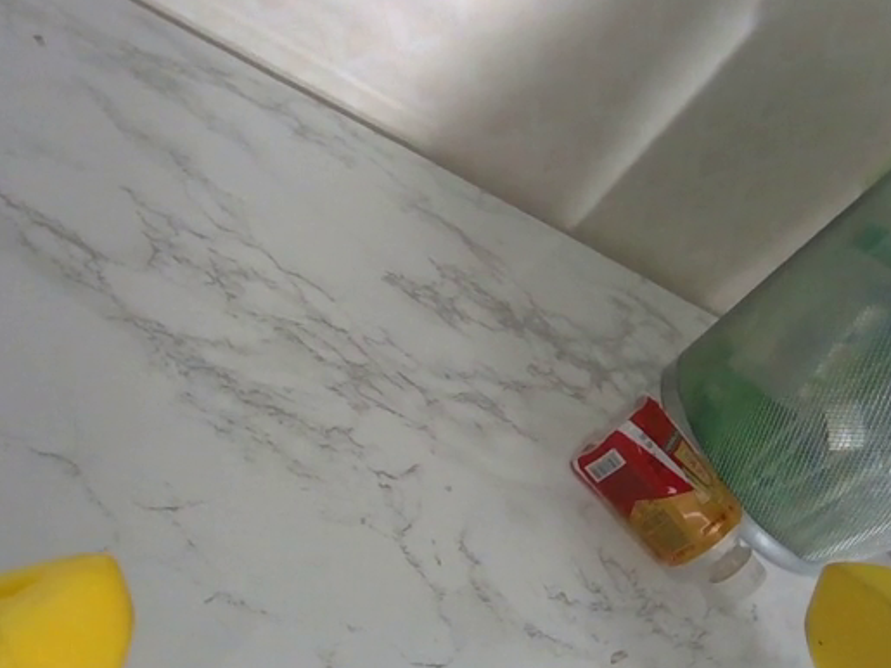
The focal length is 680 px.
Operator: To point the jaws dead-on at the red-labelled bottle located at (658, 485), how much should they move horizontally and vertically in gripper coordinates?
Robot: 10.9 centimetres right, 17.4 centimetres down
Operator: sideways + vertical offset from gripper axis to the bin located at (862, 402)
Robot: 24.7 centimetres right, 14.7 centimetres down
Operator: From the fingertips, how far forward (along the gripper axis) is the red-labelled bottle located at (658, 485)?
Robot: 24.8 centimetres
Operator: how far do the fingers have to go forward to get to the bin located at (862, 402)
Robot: 30.0 centimetres
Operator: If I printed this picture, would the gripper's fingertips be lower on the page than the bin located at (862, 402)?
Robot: yes
